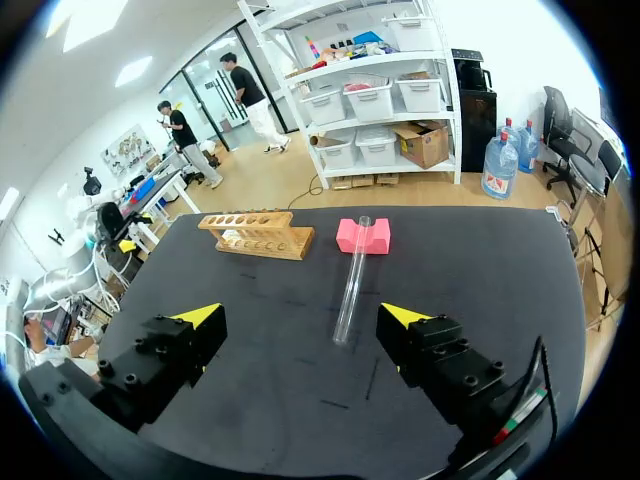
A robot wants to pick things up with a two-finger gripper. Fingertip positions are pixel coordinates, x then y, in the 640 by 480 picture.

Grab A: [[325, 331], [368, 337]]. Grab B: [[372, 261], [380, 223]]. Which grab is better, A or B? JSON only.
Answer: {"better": "B", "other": "off_balance"}

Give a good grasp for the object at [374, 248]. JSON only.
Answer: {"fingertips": [[347, 262], [372, 263]]}

